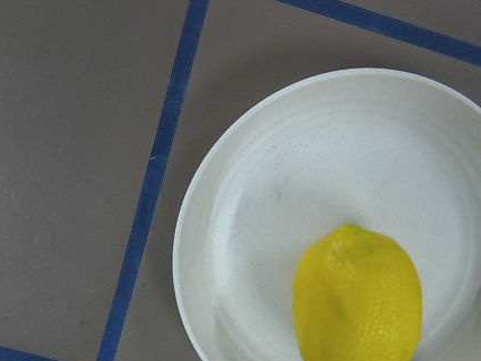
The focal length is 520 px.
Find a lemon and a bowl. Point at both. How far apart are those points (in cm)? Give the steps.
Lemon: pixel (356, 286), depth ≈ 24.2 cm
Bowl: pixel (386, 151), depth ≈ 29.1 cm
Gap in the image plane ≈ 7.4 cm
Depth gap = 29.1 - 24.2 = 4.9 cm
Straight-line distance = √(gap in the image plane² + depth gap²) = √(7.4² + 4.9²) = 8.9 cm
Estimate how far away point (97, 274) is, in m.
0.30
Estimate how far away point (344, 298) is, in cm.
24.3
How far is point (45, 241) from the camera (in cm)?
29.5
